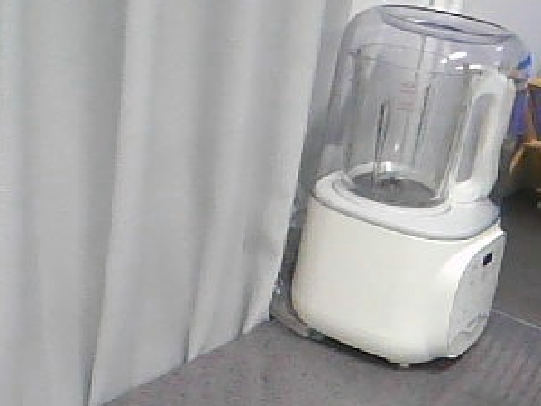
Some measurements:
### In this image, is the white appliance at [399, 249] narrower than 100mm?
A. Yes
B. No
B

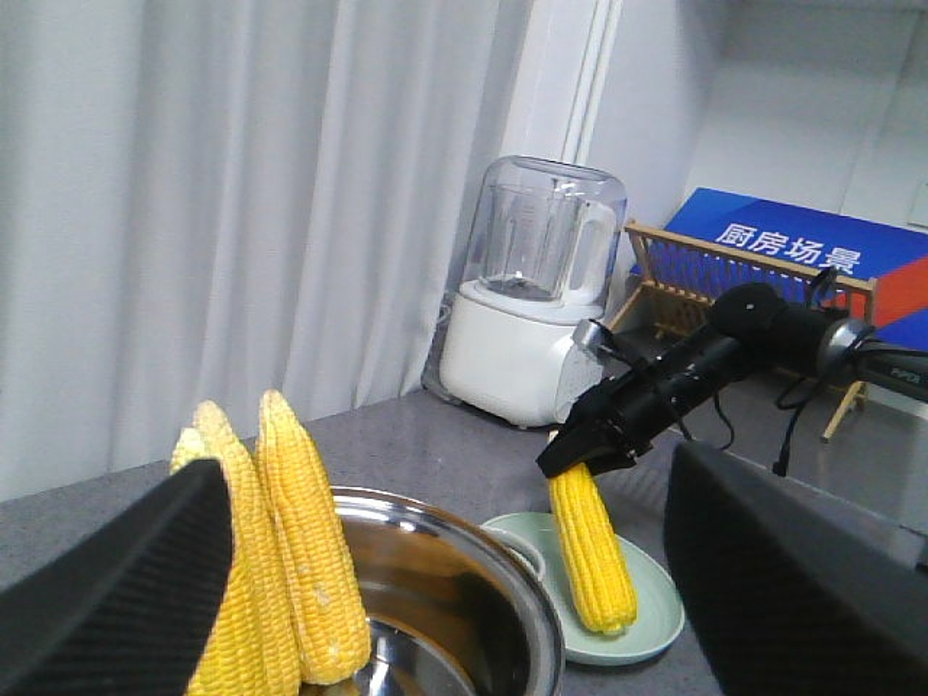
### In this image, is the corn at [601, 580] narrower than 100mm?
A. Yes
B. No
A

